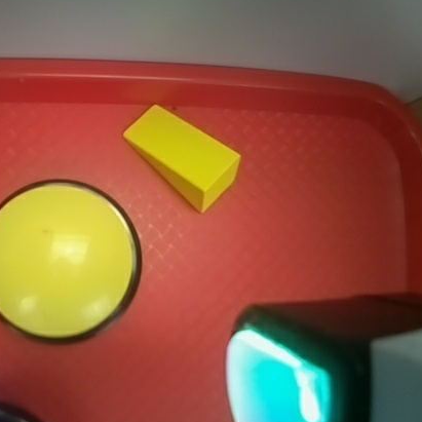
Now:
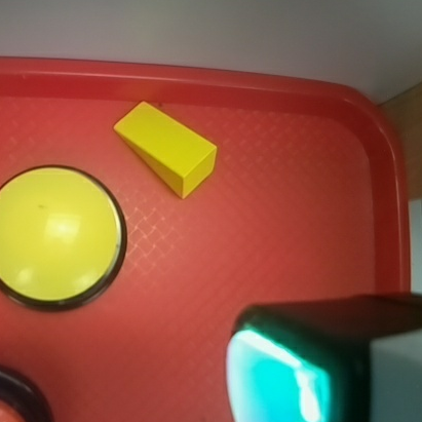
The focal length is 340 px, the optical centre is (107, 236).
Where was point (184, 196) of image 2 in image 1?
[203, 210]
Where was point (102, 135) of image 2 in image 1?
[110, 143]
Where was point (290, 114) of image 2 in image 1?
[315, 116]
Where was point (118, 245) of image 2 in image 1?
[132, 270]
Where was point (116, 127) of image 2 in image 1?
[126, 135]
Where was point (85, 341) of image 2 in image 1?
[97, 374]
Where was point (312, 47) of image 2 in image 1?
[343, 43]
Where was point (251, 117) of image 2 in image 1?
[273, 120]
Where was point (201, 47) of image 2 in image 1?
[221, 44]
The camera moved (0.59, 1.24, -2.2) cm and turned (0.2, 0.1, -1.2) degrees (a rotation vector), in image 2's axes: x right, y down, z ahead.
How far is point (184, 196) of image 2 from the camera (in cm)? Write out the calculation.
Same point in image 1: (203, 210)
Lens distortion: small
Corrected for the turn = (203, 210) rotated by (-0.2, -0.1, 1.2) degrees = (203, 213)
Disparity in x = 203 - 184 = 19 px
Pixels from centre = 203 - 107 = 96 px
Depth = (focal length · move right - pixels from centre · move ahead) / disparity = (340 · 0.59 - 96 · (-2.2)) / 19 = (200.6 - (-211.2)) / 19 = 411.8 / 19 = 21.7 cm
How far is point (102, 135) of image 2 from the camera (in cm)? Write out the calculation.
Same point in image 1: (110, 143)
Lens distortion: small
Corrected for the turn = (110, 143) rotated by (-0.2, -0.1, 1.2) degrees = (111, 144)
Disparity in x = 111 - 102 = 9 px, too small to triangulate
Depth by eye ≈ 22.2 cm
